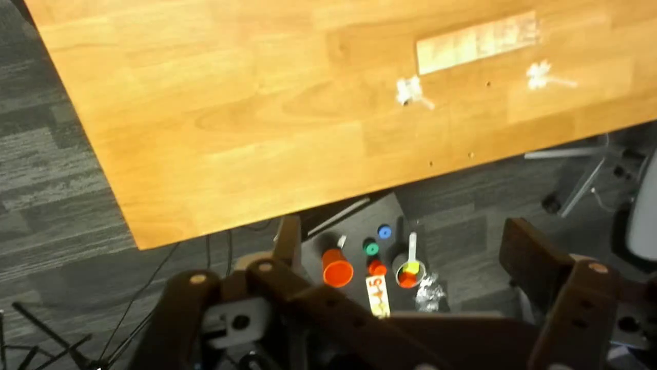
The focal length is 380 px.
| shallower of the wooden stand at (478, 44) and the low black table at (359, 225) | the wooden stand |
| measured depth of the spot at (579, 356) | 7 cm |
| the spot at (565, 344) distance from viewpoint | 8 cm |
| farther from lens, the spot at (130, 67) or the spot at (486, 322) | the spot at (130, 67) |
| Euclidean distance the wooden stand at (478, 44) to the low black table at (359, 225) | 54 cm |
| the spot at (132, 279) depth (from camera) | 145 cm |
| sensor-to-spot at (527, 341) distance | 9 cm |
